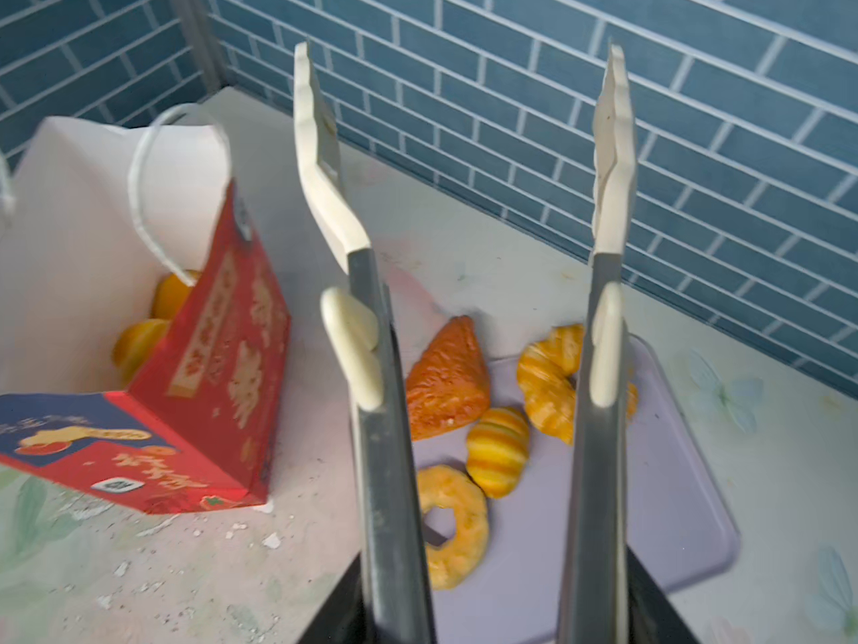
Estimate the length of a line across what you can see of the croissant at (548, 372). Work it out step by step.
Actual span: about 11.2 cm
Edge pixels: (542, 430), (553, 329)
Span in the image = sqrt((553 - 542)^2 + (430 - 329)^2) = 102 px
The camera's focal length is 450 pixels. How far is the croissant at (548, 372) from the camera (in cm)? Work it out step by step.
Depth = focal length * actual span / span in the image = 450 * 11.2 / 102 = 49.4 cm
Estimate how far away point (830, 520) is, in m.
0.525
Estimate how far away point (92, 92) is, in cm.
65.5
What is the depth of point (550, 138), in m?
0.578
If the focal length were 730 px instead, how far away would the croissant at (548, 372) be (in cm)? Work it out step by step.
Depth = focal length * actual span / span in the image = 730 * 11.2 / 102 = 80.2 cm
